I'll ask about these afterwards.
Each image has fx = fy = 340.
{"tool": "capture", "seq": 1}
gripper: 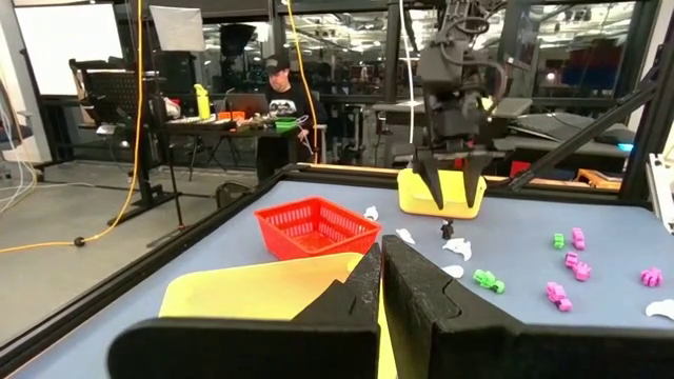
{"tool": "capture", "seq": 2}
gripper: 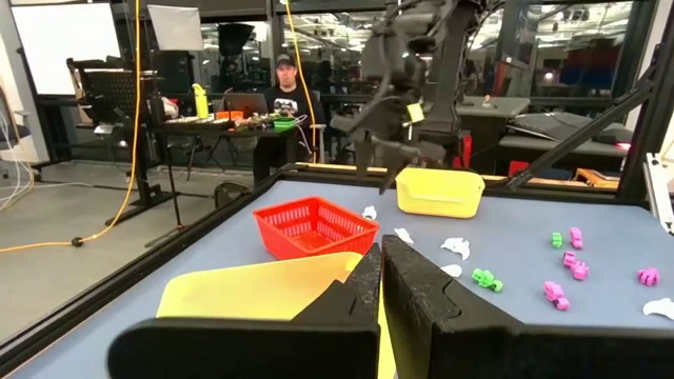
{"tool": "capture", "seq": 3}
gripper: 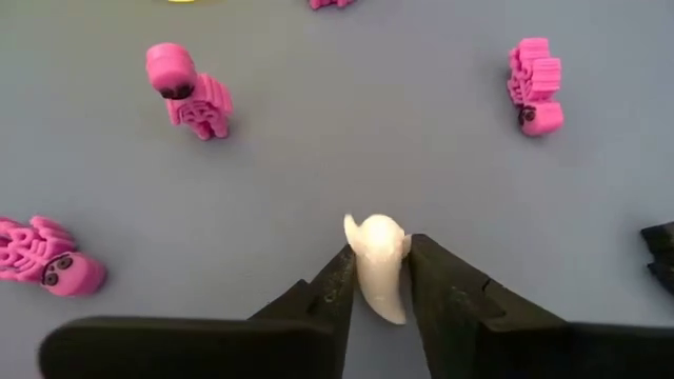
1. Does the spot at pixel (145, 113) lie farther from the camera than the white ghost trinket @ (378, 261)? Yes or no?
yes
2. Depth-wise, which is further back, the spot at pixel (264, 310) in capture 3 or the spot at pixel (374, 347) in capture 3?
the spot at pixel (374, 347) in capture 3
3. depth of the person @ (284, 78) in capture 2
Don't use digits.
ninety-nine inches
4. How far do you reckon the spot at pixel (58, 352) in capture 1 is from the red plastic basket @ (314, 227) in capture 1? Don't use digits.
thirteen inches
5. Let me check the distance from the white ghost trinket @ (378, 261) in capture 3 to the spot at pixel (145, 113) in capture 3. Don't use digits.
four inches
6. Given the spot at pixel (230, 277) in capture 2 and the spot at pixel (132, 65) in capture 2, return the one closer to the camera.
the spot at pixel (230, 277) in capture 2
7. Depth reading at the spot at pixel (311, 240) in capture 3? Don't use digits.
four inches
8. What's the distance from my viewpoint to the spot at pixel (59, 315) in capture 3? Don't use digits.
four inches
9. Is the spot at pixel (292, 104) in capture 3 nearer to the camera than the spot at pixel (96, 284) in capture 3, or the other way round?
the spot at pixel (96, 284) in capture 3
